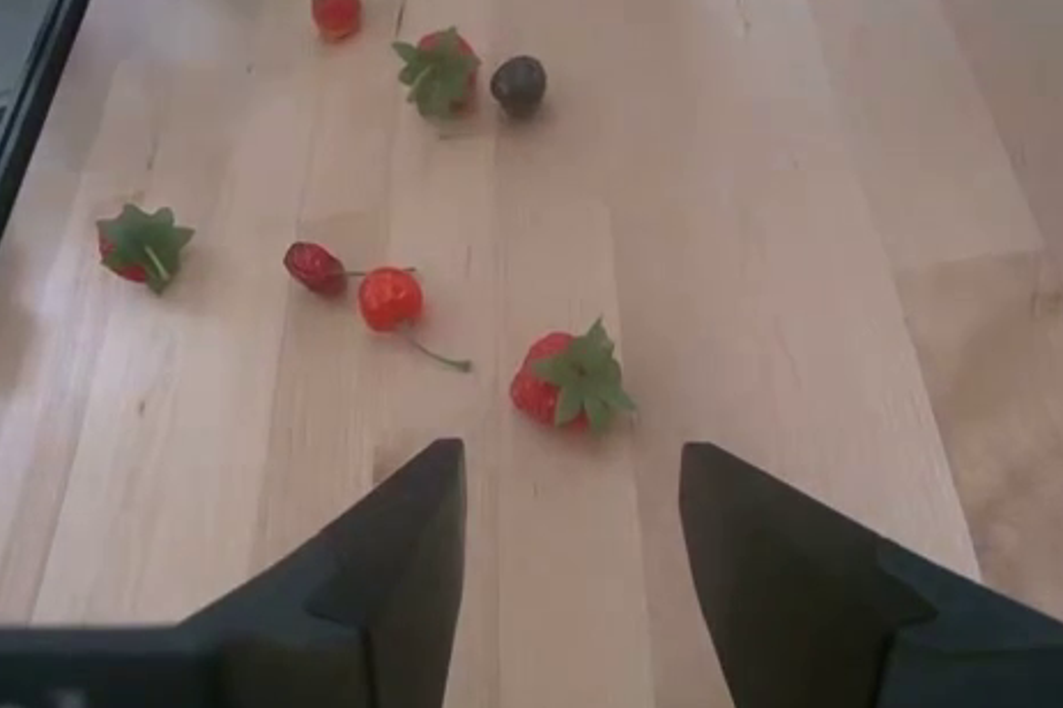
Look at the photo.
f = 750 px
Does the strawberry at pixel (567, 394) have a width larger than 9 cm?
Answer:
No.
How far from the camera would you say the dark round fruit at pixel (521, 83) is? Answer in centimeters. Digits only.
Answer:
31.5
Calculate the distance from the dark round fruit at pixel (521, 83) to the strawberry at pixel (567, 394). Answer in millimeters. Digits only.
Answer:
150
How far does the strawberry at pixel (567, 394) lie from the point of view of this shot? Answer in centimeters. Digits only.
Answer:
23.8
